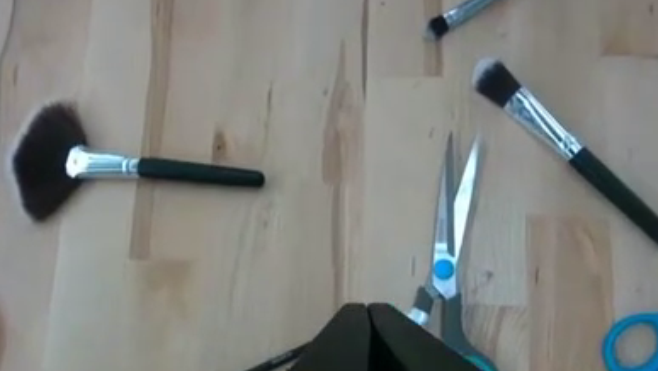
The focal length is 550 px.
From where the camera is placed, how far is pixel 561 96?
1.025 ft

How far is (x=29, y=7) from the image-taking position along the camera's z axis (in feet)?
1.176

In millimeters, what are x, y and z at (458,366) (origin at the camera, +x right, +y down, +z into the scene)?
(18, 25, 76)

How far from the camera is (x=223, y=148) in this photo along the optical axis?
0.321m

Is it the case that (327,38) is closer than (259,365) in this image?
No

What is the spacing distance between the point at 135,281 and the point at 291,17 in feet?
0.593

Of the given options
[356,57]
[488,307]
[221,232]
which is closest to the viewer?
[488,307]

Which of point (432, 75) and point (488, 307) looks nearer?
point (488, 307)

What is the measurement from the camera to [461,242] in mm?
294

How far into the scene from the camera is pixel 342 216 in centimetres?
30.5

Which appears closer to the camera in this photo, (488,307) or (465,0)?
(488,307)

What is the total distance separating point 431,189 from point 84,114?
0.212 m

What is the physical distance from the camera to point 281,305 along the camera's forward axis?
0.294 meters

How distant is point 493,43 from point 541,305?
15.0 cm

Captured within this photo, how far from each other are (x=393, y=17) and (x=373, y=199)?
0.111 metres

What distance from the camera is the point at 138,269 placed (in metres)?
0.306

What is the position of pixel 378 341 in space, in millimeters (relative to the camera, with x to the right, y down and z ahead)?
(8, 25, 87)

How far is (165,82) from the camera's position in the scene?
1.102 ft

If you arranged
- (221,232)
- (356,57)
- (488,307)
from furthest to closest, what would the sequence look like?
(356,57)
(221,232)
(488,307)

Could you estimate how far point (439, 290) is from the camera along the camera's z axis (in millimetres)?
286

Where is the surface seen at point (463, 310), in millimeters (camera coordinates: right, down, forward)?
(70, 66, 285)

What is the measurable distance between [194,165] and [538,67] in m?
0.202

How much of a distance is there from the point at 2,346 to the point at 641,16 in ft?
1.338
